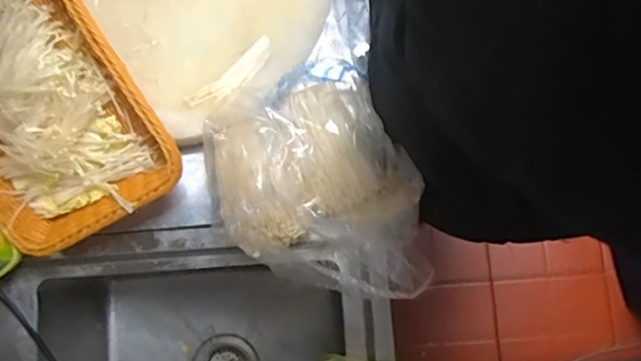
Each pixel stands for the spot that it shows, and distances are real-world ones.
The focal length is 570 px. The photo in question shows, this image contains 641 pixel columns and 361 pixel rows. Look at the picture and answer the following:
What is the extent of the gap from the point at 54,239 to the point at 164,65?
0.25m

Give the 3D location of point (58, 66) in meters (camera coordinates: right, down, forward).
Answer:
(-0.290, -0.127, 0.633)

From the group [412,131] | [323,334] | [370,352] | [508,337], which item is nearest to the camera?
[412,131]

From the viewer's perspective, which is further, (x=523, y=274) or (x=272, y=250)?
(x=523, y=274)

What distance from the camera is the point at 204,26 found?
72.6 cm

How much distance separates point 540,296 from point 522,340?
127mm

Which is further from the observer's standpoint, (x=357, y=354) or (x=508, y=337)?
(x=508, y=337)

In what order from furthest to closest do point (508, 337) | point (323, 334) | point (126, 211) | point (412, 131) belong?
point (508, 337) → point (323, 334) → point (126, 211) → point (412, 131)

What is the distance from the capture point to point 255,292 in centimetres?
101.4

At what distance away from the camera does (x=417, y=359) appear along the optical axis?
150.3 cm

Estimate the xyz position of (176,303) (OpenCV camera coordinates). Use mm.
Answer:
(-251, 215, 998)

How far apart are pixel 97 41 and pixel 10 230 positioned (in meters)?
0.26

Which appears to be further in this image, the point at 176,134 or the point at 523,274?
the point at 523,274

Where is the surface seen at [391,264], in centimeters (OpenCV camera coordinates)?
(8.0, 9.6, 64.9)

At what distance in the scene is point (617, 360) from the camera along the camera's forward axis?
1.45 m

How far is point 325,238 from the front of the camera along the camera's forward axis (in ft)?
2.42

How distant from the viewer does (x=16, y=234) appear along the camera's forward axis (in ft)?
2.27

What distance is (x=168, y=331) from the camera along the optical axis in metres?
0.98

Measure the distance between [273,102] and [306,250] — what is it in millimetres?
198

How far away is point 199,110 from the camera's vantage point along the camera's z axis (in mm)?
699

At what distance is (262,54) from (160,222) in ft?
0.84

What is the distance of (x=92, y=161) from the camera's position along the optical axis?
0.68 metres

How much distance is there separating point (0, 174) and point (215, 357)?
0.50 m
